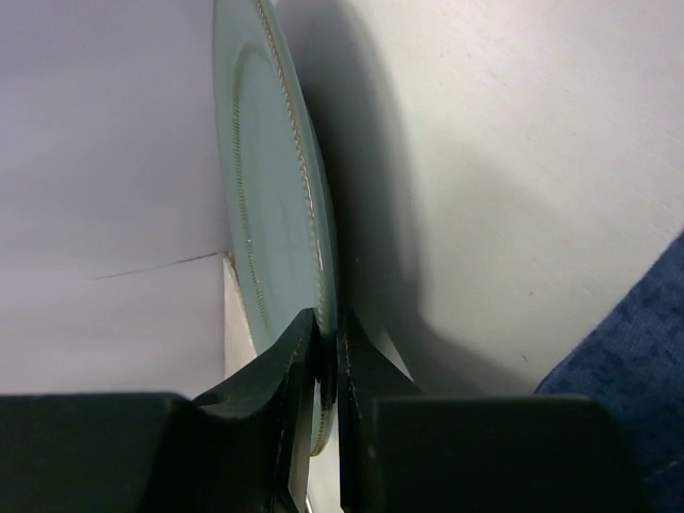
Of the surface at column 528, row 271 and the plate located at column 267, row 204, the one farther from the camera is the plate located at column 267, row 204.
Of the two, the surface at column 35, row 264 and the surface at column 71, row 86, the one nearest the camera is the surface at column 71, row 86.
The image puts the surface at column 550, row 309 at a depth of 3.2 in.
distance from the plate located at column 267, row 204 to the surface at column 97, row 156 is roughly 7.9 in
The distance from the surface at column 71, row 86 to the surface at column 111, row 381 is 15.7 in.
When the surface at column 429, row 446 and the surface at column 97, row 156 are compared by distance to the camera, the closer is the surface at column 429, row 446.
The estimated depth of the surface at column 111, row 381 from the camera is 21.7 in.
